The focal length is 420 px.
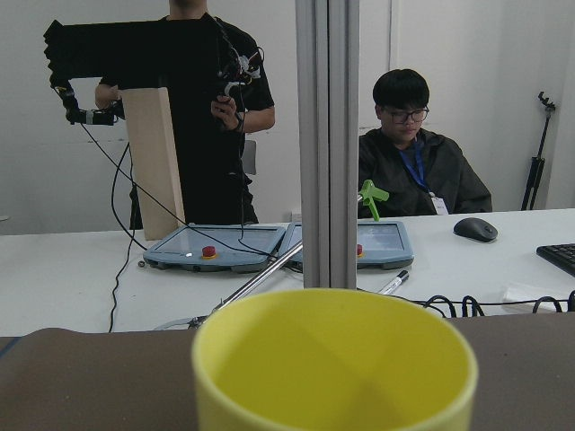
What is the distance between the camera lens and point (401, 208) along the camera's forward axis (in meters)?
1.461

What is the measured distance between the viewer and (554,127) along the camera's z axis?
7.892ft

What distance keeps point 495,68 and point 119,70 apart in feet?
6.950

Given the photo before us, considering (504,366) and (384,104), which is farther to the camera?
(384,104)

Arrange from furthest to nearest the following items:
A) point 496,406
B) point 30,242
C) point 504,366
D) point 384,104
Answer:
point 384,104
point 30,242
point 504,366
point 496,406

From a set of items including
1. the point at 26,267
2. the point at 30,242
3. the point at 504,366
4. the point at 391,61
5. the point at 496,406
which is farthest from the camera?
the point at 391,61

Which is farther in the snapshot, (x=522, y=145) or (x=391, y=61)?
(x=522, y=145)

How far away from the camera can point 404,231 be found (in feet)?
3.373

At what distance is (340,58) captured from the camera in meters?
0.408

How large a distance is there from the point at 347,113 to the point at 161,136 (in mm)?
758

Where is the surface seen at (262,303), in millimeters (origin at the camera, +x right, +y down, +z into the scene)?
(-8, 27, 133)

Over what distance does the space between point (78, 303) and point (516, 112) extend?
2.493 meters

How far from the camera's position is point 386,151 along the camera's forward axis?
5.285ft

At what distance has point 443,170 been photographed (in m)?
1.568

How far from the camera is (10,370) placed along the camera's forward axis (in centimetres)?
47.1

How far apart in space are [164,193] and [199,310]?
44.0 cm

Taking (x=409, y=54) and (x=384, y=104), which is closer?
(x=384, y=104)

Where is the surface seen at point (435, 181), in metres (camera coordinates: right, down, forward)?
(0.546, -0.134, 1.549)

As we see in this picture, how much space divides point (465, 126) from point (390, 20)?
748mm

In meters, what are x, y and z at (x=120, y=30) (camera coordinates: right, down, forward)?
(-0.390, -0.439, 0.973)

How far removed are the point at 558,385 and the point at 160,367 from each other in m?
0.414

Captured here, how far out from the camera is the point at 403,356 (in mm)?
119

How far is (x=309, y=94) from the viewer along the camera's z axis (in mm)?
420
